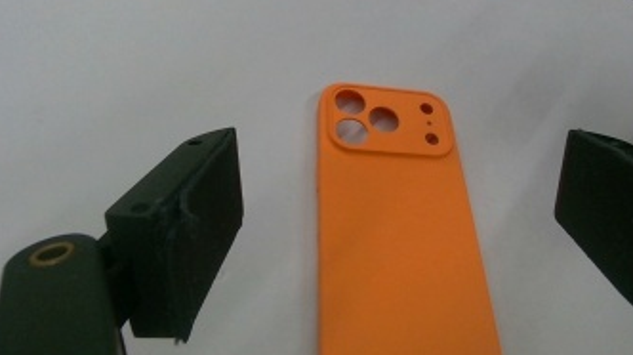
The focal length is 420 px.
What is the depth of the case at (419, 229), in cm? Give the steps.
Actual span ~ 7.5 cm
Edges: (319, 231), (476, 229)
Span in pixels = sqrt((476 - 319)**2 + (231 - 229)**2) = 157 px
Depth = focal length * actual span / span in pixels = 420 * 7.5 / 157 = 20.1 cm
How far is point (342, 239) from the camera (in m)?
0.18
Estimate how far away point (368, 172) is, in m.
0.20
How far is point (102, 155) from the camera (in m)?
0.19
